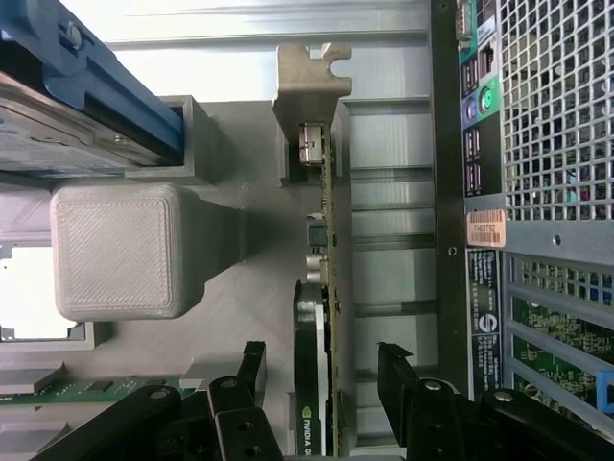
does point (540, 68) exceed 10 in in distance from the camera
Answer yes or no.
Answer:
No.
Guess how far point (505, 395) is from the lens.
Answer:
~97 mm.
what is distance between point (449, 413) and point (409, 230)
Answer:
~149 mm.
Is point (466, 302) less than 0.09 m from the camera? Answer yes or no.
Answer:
No.
